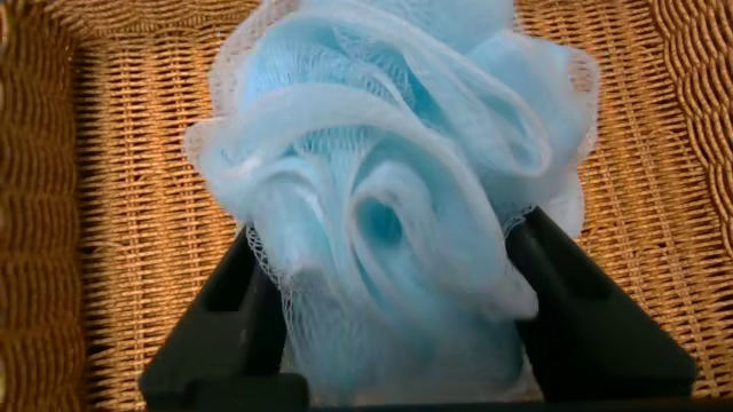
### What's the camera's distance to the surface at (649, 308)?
The depth is 22.4 centimetres.

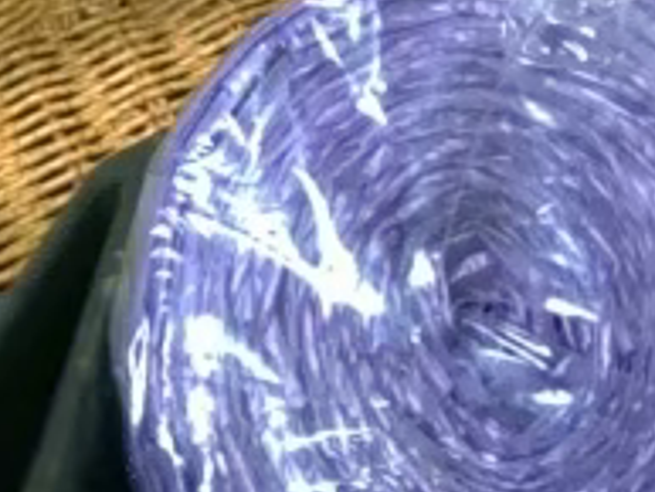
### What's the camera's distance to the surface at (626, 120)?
The depth is 8.4 centimetres.

